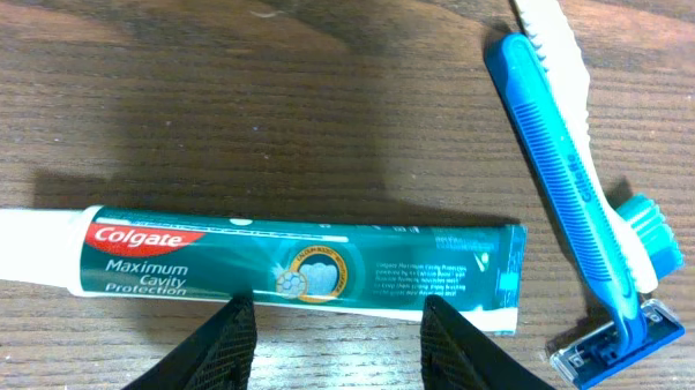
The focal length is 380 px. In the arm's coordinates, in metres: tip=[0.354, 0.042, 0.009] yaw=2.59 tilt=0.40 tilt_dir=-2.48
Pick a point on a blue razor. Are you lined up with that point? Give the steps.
Blue razor: at (644, 327)
Where the gripper would land: (324, 312)
Offset right in the picture ≈ 0.101 m
Offset up in the picture ≈ -0.011 m
Picture right, in the arm's axes = (cos(yaw), sin(yaw)) = (cos(2.59), sin(2.59)) = (-0.852, 0.524)
Picture up, in the arm's axes = (-sin(yaw), cos(yaw)) = (-0.524, -0.852)
Move = offset right · picture right + offset up · picture up = 0.101 · (-0.852, 0.524) + (-0.011) · (-0.524, -0.852) = (-0.080, 0.062) m
Target = tip + move = (0.354, 0.042) + (-0.080, 0.062) = (0.274, 0.104) m
Distance to move = √((-0.080)² + 0.062²) = 0.101 m
Lined up (within 0.02 m)? 0.101 ≥ 0.02, so no
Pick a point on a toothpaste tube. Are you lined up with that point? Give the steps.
Toothpaste tube: at (101, 250)
Where the gripper would land: (324, 312)
Offset right in the picture ≈ -0.055 m
Offset up in the picture ≈ 0.017 m
Picture right, in the arm's axes = (cos(yaw), sin(yaw)) = (cos(2.59), sin(2.59)) = (-0.852, 0.524)
Picture up, in the arm's axes = (-sin(yaw), cos(yaw)) = (-0.524, -0.852)
Move = offset right · picture right + offset up · picture up = -0.055 · (-0.852, 0.524) + 0.017 · (-0.524, -0.852) = (0.038, -0.043) m
Target = tip + move = (0.354, 0.042) + (0.038, -0.043) = (0.392, -0.001) m
Distance to move = √(0.038² + (-0.043)²) = 0.057 m
Lined up (within 0.02 m)? 0.057 ≥ 0.02, so no
